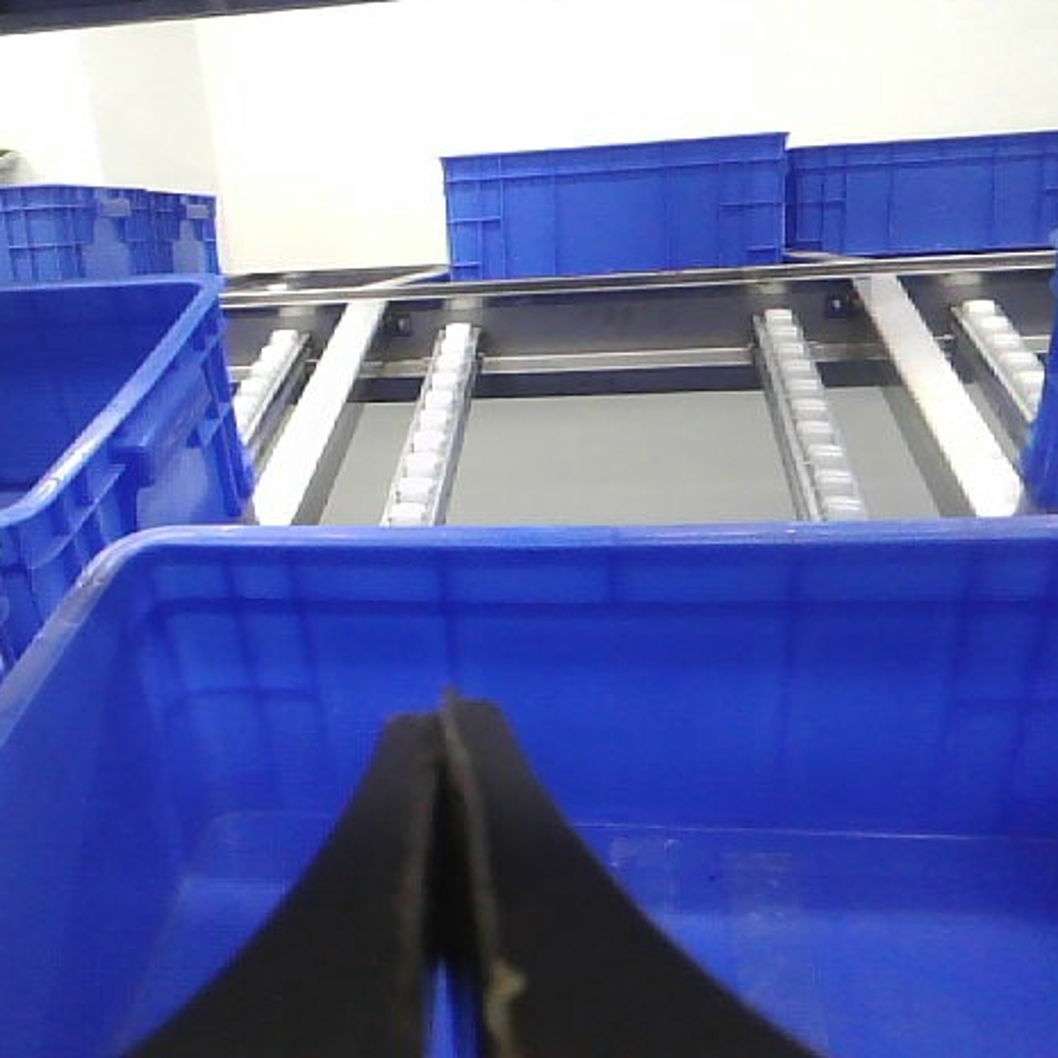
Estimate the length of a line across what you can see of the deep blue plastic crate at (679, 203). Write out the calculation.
Physical size ≈ 42.4 cm
Edges: (450, 219), (783, 197)
Apparent size = √((783 - 450)² + (219 - 197)²) = 334 px
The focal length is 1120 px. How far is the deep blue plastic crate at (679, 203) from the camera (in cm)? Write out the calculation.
Depth = focal length × physical size / apparent size = 1120 × 42.4 / 334 = 142.2 cm
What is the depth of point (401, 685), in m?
0.495
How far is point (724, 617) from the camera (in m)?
0.452
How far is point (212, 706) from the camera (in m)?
0.518
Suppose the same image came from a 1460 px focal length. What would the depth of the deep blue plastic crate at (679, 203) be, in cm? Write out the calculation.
Depth = focal length × physical size / apparent size = 1460 × 42.4 / 334 = 185.3 cm
